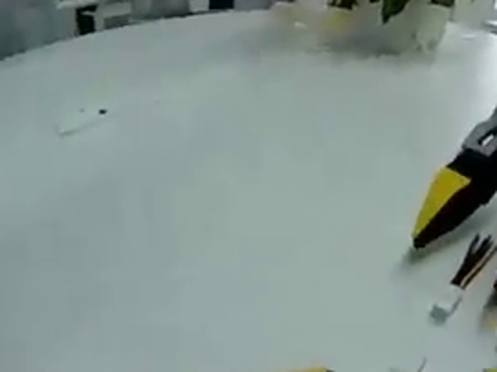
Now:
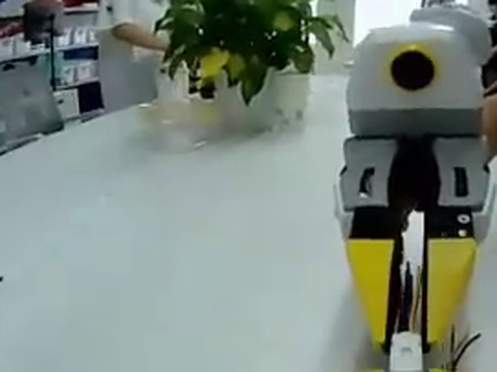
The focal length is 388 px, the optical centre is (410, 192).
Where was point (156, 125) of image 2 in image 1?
[287, 24]
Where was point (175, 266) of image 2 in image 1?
[281, 135]
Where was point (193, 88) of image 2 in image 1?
[332, 0]
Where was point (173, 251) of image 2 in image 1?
[283, 124]
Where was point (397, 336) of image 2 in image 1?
moved
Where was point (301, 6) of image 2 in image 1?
out of view
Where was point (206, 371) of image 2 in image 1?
[284, 222]
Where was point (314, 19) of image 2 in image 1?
out of view
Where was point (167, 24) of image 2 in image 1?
out of view
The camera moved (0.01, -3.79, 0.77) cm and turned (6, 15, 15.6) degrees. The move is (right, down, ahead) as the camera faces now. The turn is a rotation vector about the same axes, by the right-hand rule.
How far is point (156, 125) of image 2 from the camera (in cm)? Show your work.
Match in image 1: (287, 24)
Lens distortion: too large to triangulate
Estimated depth ≈ 64.1 cm
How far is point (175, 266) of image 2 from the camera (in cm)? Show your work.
Match in image 1: (281, 135)
Lens distortion: too large to triangulate
Estimated depth ≈ 28.1 cm
